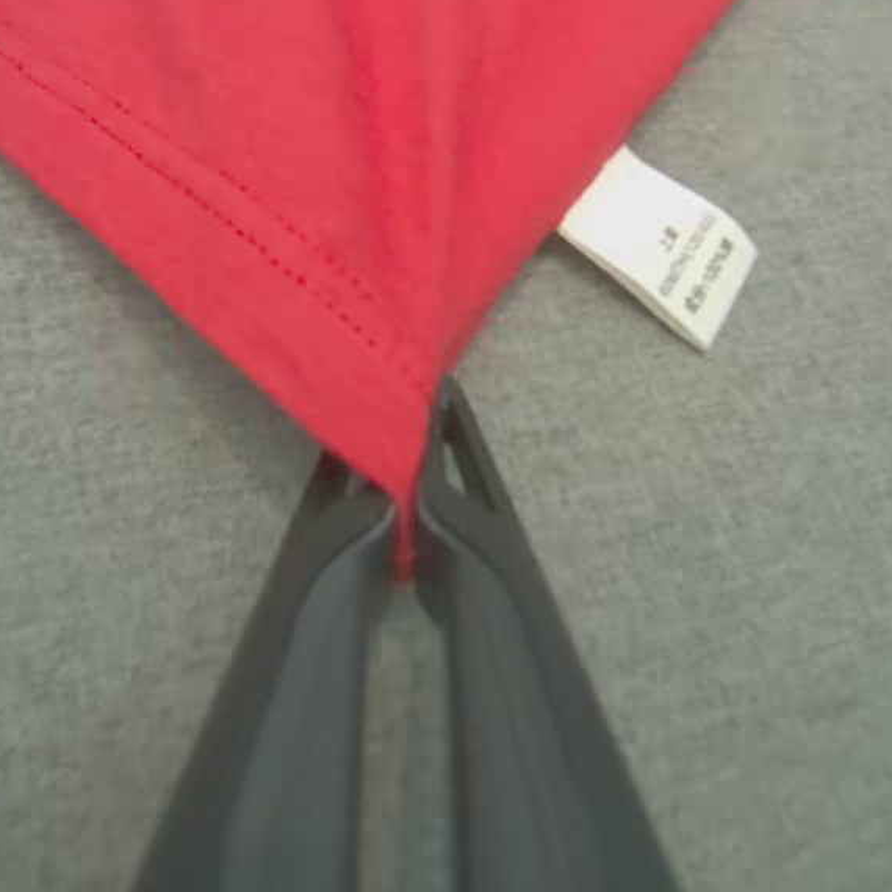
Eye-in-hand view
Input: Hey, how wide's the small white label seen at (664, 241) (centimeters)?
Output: 3.1
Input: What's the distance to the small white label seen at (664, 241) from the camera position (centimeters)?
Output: 12.7
